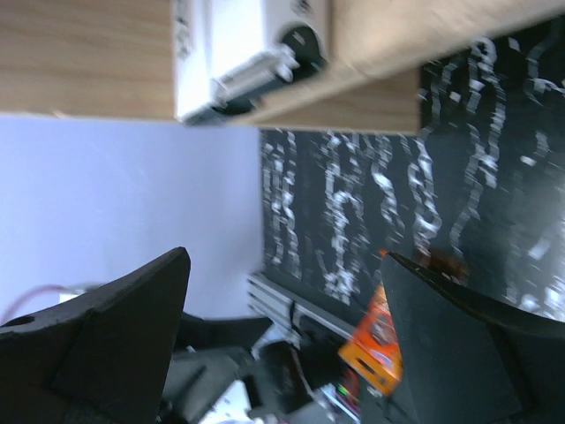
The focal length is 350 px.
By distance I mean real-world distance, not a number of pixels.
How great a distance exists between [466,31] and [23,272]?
0.677 meters

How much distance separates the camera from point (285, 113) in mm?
276

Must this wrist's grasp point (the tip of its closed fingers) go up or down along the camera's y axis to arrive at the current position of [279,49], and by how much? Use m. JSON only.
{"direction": "up", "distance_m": 0.084}

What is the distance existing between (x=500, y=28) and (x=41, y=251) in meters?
0.667

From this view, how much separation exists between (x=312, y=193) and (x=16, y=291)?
19.87 inches

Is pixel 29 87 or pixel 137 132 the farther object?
pixel 137 132

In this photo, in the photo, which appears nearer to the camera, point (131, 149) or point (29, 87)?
point (29, 87)

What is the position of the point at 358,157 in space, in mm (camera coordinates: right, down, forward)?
(93, -74, 444)

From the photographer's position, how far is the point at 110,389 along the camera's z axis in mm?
86

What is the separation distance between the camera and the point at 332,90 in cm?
16.6

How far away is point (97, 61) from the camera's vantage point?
0.680 feet

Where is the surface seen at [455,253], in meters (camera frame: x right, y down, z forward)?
(0.167, 0.038, 0.340)

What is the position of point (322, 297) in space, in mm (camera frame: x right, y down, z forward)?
(57, 127, 540)

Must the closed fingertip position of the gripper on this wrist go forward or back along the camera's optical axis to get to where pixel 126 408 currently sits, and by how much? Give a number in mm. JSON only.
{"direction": "back", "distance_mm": 55}

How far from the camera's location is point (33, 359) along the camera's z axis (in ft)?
0.198

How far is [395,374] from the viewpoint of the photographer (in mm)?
402

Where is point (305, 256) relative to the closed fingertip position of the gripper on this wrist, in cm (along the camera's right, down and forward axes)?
(3.4, 4.8, 41.9)

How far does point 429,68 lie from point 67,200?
0.570 m

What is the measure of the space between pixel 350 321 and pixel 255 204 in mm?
322

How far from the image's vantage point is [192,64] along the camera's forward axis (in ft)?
0.653

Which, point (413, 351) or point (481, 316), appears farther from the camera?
point (413, 351)

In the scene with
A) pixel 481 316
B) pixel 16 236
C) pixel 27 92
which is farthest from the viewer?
pixel 16 236

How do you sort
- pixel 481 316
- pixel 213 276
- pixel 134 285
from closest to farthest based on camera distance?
pixel 481 316, pixel 134 285, pixel 213 276

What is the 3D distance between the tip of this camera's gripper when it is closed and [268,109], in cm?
10.4

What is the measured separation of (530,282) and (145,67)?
0.335 m

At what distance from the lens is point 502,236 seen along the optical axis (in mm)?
300

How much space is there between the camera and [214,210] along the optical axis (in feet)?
2.299
